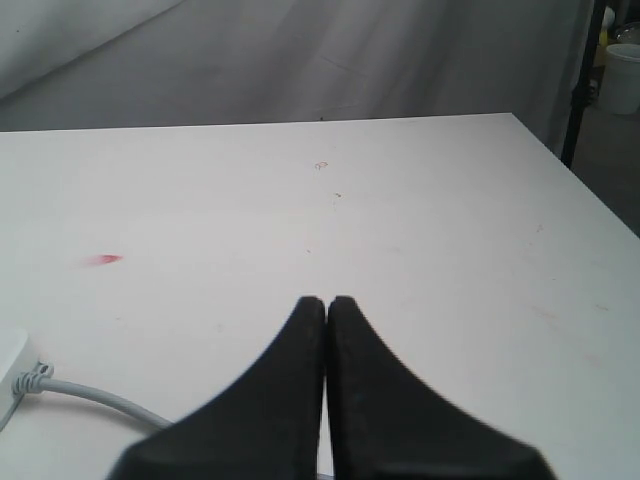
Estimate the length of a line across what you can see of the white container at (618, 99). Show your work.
True span ≈ 36.9 cm
Opposite edges: (619, 44), (619, 113)
Span in pixels = 113 − 44 = 69 px
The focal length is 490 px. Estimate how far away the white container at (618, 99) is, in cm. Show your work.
Depth = focal length × true span / span in pixels = 490 × 36.9 / 69 = 262.0 cm
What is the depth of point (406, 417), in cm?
6.6
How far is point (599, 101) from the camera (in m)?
2.63
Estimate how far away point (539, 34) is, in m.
0.93
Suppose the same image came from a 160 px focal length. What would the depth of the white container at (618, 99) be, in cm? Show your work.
Depth = focal length × true span / span in pixels = 160 × 36.9 / 69 = 85.6 cm
